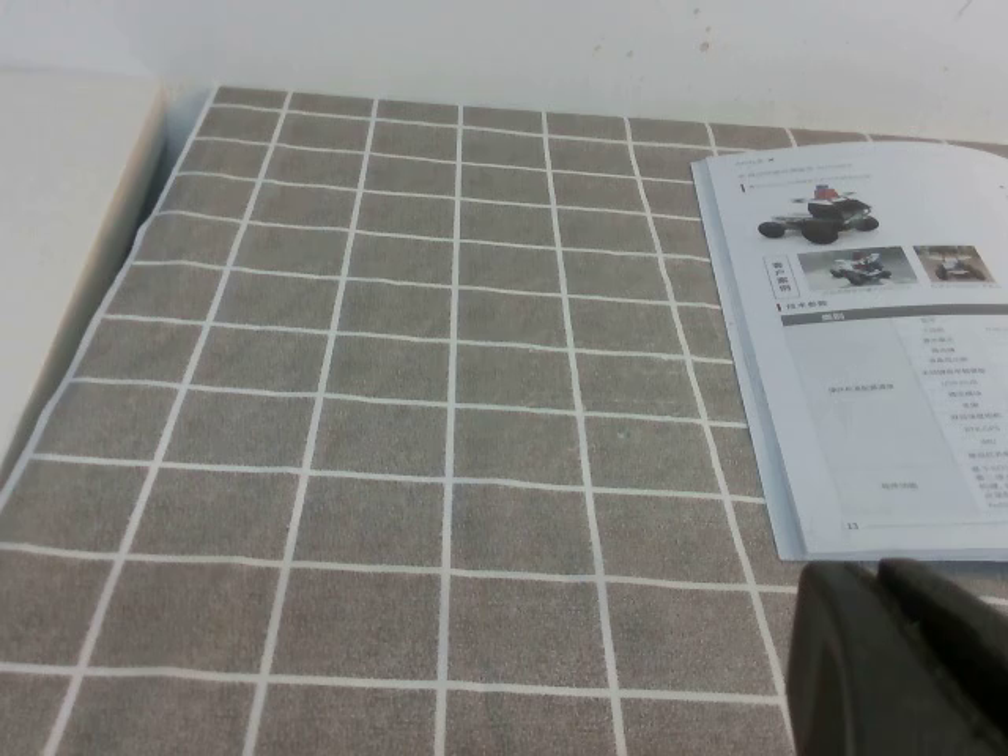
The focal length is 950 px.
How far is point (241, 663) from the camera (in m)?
0.280
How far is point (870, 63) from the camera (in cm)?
58.8
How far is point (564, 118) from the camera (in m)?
0.600
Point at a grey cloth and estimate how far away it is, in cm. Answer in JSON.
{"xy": [392, 443], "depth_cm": 35.9}
